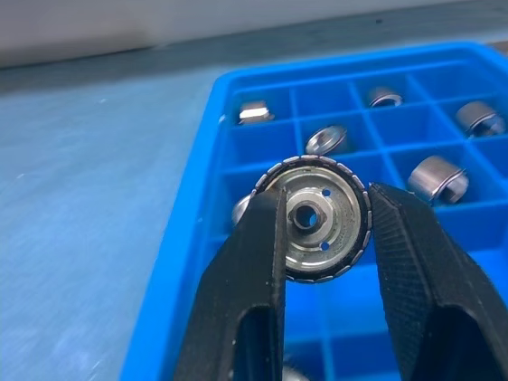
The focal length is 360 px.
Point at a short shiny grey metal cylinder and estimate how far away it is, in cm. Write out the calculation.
Position in the image: (437, 179)
Edge pixels: (415, 169), (463, 194)
Span in the image = √((463 − 415)² + (194 − 169)²) = 54 px
Real span ≈ 3.1 cm
Distance from the camera = focal length × real span ÷ span in the image = 360 × 3.1 ÷ 54 = 20.7 cm
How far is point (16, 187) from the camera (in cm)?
32.6
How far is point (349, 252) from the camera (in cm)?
10.2
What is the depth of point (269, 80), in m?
0.317
